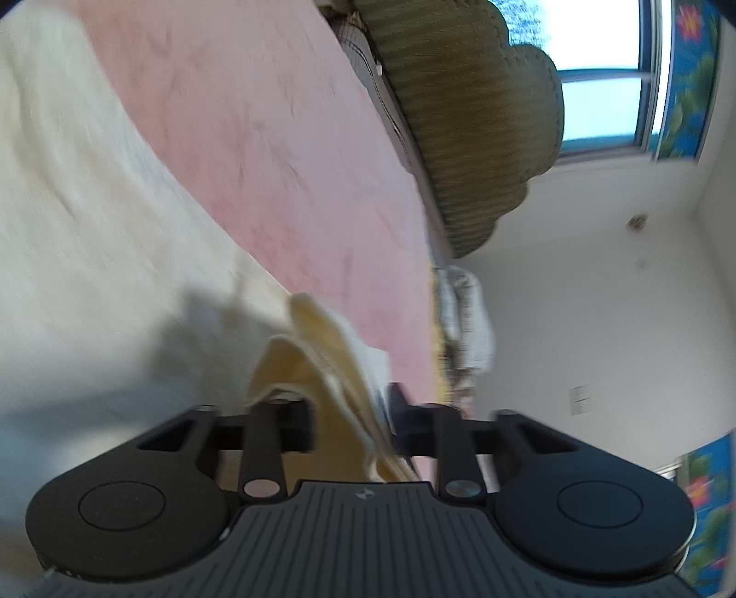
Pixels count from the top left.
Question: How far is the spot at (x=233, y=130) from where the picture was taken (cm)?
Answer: 19.4 centimetres.

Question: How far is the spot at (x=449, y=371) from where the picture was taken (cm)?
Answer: 104.5 centimetres.

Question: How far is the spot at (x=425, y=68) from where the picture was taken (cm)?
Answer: 113.6 centimetres.

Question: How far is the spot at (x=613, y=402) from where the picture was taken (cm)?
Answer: 168.3 centimetres.

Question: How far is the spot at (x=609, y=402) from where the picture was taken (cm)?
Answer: 169.7 centimetres.

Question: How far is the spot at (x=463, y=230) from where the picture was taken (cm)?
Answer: 212.5 centimetres.

